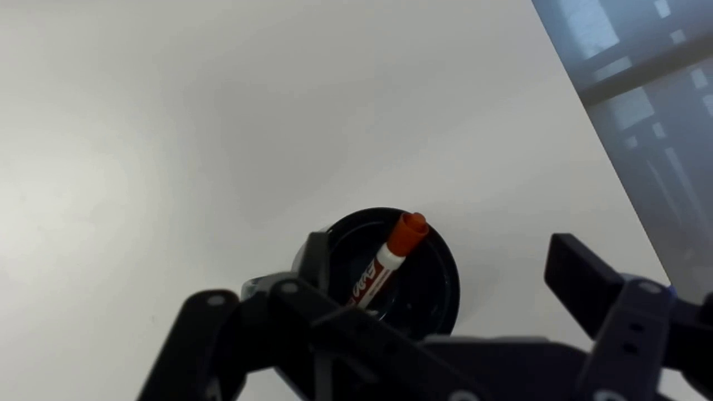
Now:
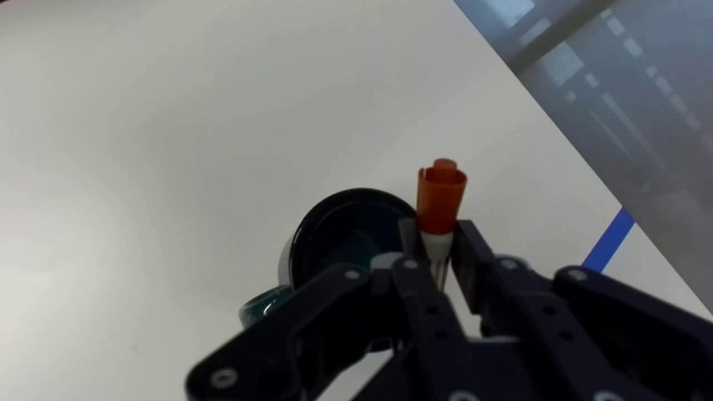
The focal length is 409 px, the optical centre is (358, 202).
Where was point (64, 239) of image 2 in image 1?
[115, 192]
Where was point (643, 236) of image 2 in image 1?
hidden
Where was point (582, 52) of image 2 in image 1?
[656, 100]
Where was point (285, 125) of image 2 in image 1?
[347, 125]
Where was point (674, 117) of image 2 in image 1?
out of view
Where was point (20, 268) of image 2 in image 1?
[70, 211]
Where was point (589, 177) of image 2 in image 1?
[643, 245]
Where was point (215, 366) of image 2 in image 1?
on the gripper
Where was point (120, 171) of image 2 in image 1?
[180, 137]
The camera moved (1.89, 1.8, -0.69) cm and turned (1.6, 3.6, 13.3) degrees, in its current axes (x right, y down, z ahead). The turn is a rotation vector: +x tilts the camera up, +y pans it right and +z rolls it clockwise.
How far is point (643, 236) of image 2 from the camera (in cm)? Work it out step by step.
In image 1: hidden, so can't triangulate
Estimated depth ≈ 46.3 cm
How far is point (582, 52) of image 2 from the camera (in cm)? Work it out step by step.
In image 1: (656, 100)
Lens distortion: small
Corrected for the turn = (656, 100) rotated by (-1.6, -3.6, -13.3) degrees = (588, 56)
Shift in x = 588 - 582 = 6 px, too small to triangulate
Estimated depth ≈ 143.1 cm
